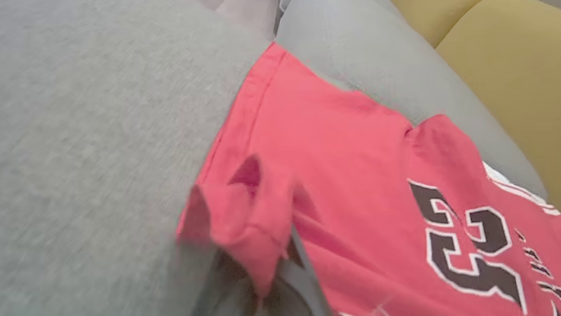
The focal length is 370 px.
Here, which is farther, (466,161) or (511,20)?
(511,20)

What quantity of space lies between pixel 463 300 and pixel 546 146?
85.9cm

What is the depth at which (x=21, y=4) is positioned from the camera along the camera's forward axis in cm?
20.9

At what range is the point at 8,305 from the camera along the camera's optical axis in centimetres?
10.4

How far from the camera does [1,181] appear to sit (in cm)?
12.7

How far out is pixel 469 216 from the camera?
283mm

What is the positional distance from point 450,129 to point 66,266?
31.9 cm

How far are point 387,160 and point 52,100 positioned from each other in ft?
0.718

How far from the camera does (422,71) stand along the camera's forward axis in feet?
2.728

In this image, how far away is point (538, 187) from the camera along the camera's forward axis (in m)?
0.751

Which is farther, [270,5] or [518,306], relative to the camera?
[270,5]

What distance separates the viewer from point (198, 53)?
0.271 m

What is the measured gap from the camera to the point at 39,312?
4.19 inches

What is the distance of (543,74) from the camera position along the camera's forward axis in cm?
101.4

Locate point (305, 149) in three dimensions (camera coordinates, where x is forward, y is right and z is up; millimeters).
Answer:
(234, 15, 5)

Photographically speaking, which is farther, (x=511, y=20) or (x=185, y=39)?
(x=511, y=20)

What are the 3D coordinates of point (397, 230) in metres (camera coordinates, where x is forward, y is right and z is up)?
(0.222, 0.069, -0.043)

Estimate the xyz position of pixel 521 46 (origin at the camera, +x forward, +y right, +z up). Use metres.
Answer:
(1.158, 0.714, 0.329)

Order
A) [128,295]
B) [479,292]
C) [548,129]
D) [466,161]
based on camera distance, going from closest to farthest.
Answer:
[128,295] → [479,292] → [466,161] → [548,129]

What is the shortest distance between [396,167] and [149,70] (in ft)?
0.604

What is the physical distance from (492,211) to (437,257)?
0.344ft

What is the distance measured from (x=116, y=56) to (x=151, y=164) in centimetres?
8.7

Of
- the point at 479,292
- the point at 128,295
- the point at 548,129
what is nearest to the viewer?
the point at 128,295
